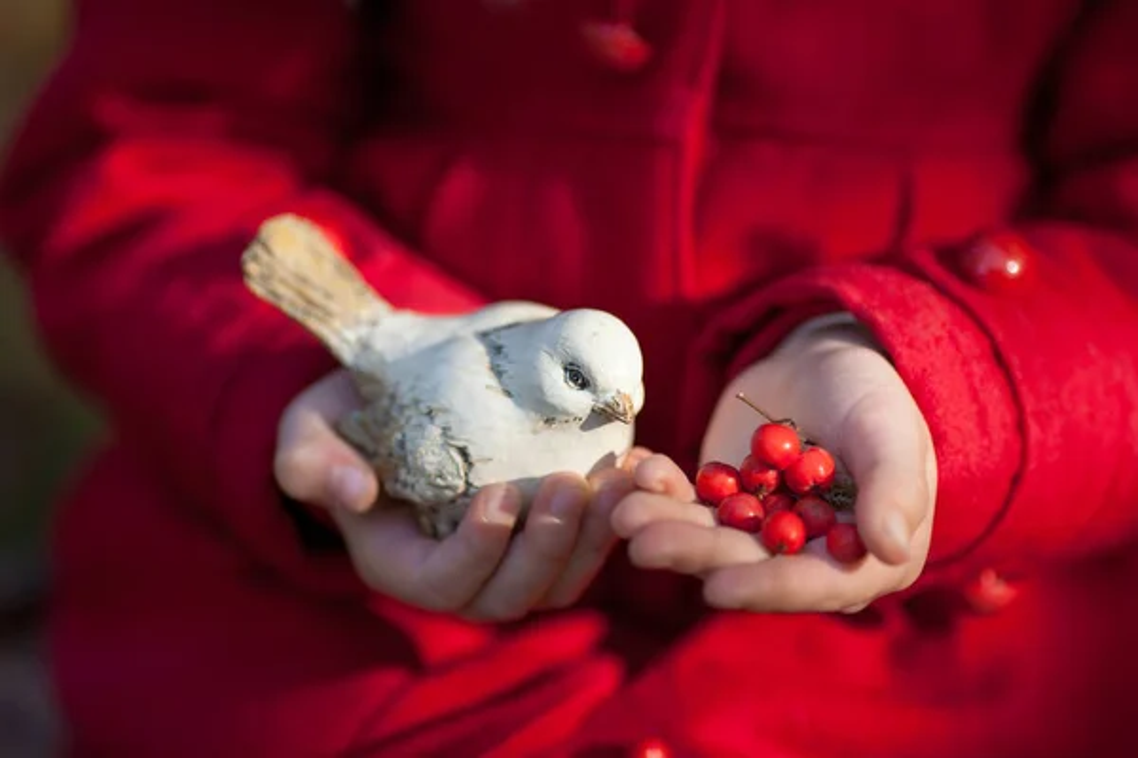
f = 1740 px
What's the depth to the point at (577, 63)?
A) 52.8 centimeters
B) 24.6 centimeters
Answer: A) 52.8 centimeters
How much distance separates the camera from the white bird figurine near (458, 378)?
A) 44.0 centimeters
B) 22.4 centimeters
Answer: A) 44.0 centimeters
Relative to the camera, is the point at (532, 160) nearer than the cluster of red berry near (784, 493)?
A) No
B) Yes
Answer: A) No
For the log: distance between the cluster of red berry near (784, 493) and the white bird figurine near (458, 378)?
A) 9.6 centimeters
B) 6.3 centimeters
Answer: A) 9.6 centimeters
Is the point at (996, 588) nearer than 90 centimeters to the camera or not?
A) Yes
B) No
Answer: A) Yes
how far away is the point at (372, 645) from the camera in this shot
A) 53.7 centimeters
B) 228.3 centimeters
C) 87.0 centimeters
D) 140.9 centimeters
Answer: A) 53.7 centimeters
